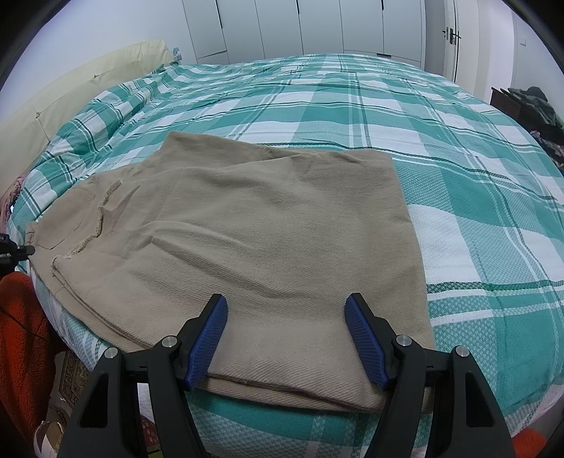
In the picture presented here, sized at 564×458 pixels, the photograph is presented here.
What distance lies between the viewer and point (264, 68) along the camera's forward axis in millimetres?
800

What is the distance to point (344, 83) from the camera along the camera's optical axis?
424mm

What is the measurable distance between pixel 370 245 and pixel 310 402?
0.097m

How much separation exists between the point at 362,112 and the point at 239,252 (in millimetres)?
314

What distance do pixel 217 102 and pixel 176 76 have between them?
89.0cm

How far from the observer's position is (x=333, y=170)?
16.9cm

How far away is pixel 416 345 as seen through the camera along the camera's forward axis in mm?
66

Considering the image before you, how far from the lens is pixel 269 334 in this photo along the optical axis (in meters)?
0.104

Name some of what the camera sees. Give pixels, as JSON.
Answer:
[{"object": "bedspread", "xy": [476, 183]}]

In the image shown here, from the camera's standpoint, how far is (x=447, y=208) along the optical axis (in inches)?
5.99

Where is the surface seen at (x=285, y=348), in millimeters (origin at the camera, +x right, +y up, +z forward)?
(0, -51, 95)

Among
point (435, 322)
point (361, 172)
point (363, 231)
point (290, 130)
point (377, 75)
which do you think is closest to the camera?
point (435, 322)

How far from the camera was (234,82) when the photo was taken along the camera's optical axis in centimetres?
64.8

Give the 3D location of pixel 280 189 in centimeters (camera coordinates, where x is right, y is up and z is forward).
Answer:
(-0.4, 4.0, 16.2)

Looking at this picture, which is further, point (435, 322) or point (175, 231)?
point (175, 231)

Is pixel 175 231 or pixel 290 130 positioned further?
pixel 290 130

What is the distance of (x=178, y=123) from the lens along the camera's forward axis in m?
0.408

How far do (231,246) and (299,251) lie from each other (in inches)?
1.73
